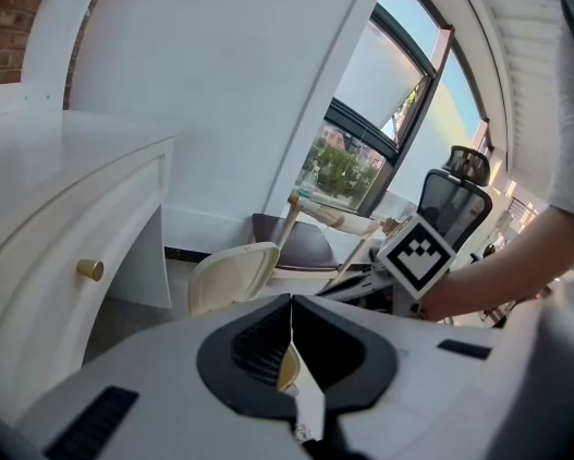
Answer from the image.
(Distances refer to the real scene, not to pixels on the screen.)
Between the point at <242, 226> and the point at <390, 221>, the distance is 137.6 centimeters.
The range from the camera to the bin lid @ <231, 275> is 31.6 centimeters.
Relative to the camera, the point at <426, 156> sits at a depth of 128.3 centimeters.
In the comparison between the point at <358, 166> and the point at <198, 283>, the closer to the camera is the point at <198, 283>.
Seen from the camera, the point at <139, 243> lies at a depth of 40.0 centimeters.
